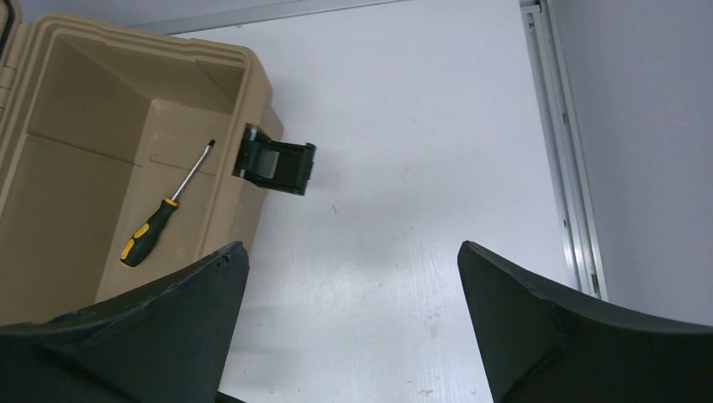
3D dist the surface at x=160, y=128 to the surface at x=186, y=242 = 0.167 metres
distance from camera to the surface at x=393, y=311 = 0.472 metres
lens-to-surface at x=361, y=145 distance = 0.497 metres
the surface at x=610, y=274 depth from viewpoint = 0.480 metres
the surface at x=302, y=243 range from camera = 0.488 metres
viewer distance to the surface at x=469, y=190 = 0.483 metres
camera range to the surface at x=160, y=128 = 0.512 metres
